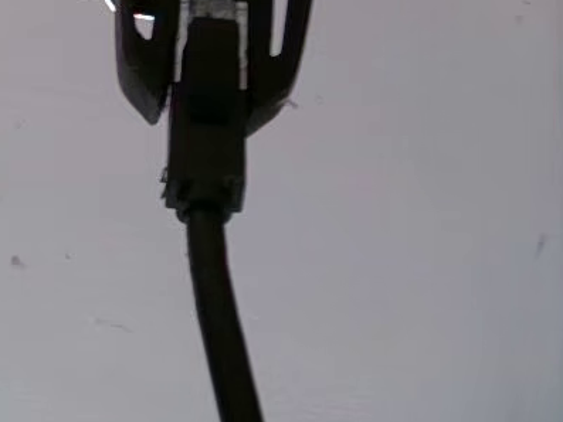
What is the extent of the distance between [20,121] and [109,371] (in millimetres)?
154

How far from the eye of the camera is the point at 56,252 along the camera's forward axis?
490 mm

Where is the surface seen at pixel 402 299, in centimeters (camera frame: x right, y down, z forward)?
(6.7, 5.1, 53.9)

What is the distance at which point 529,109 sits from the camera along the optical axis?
622 millimetres

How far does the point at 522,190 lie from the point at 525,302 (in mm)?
74

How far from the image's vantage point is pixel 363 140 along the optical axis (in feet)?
1.885

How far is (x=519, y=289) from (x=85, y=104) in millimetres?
280

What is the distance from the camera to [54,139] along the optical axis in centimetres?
51.6

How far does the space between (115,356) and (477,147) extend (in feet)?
0.881

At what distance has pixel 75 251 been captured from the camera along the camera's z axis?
19.41 inches

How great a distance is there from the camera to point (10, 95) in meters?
0.519

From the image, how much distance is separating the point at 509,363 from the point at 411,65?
199 millimetres

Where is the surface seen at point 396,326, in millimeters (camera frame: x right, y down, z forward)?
(63, 65, 530)

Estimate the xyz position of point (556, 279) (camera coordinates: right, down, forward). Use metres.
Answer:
(0.164, 0.042, 0.575)

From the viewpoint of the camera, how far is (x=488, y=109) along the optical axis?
2.009 feet

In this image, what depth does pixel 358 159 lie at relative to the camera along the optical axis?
0.569 m

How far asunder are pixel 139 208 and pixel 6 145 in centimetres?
8.4

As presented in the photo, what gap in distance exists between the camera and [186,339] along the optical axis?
0.492m
